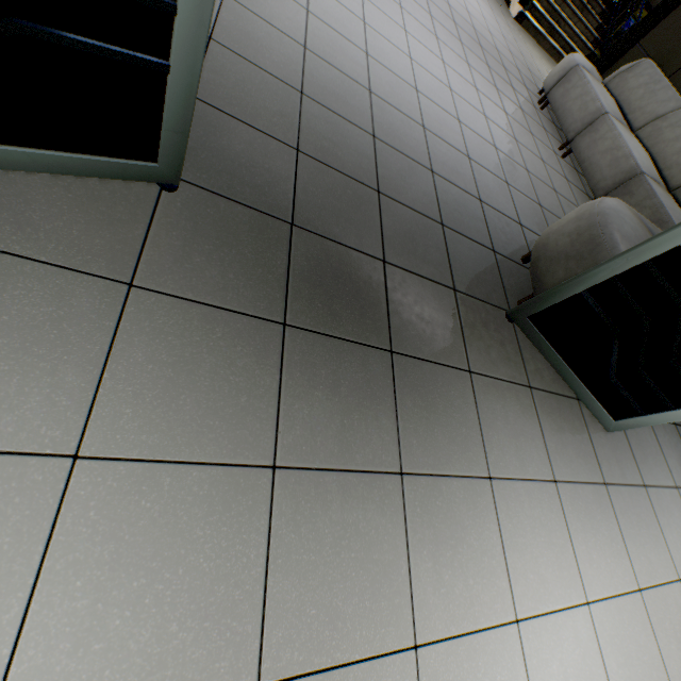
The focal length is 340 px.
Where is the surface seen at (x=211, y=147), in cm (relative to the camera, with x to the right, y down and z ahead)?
(-54, -81, 142)

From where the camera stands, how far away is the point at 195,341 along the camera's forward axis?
1073mm

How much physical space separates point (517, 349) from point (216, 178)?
6.05ft

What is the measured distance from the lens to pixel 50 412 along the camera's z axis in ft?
2.71

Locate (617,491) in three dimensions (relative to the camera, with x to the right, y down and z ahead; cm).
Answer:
(163, 88, 200)

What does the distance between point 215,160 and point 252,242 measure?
0.40 m

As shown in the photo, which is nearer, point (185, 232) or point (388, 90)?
point (185, 232)

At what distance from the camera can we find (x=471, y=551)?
1.30 m

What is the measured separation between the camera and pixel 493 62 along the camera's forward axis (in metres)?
4.64

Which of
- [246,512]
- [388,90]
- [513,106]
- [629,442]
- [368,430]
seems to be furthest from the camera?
[513,106]

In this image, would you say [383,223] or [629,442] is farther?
[629,442]

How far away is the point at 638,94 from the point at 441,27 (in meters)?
2.75

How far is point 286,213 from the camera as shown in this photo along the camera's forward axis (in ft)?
4.92

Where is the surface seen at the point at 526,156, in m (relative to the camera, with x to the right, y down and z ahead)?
(2.02, -1.99, 3.70)

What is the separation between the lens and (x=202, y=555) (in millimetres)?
868

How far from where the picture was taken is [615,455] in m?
2.15

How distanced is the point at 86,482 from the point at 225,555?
15.2 inches

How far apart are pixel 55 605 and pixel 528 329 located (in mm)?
2319

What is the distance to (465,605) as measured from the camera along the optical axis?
1.20 m

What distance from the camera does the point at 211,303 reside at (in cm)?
115

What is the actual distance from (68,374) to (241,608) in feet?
2.44

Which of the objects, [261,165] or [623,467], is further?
[623,467]

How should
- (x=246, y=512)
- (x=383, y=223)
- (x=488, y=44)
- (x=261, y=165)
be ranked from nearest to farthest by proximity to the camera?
(x=246, y=512), (x=261, y=165), (x=383, y=223), (x=488, y=44)
